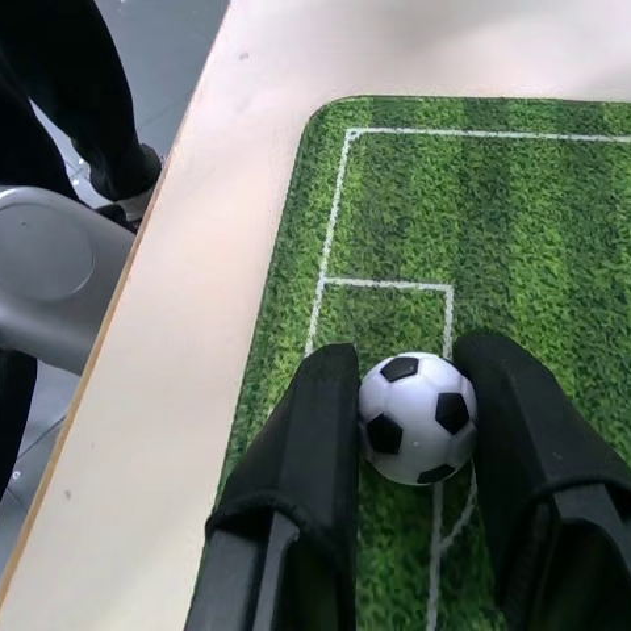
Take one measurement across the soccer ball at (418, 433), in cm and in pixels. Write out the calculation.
Actual span ≈ 2.1 cm
Edge pixels: (418, 352), (418, 485)
Span in the image = 485 - 352 = 133 px
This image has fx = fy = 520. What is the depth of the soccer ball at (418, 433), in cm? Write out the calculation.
Depth = focal length * actual span / span in the image = 520 * 2.1 / 133 = 8.2 cm
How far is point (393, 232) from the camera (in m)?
0.124
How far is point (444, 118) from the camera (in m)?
0.140
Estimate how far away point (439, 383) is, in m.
0.081
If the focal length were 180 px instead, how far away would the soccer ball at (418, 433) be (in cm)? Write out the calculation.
Depth = focal length * actual span / span in the image = 180 * 2.1 / 133 = 2.8 cm
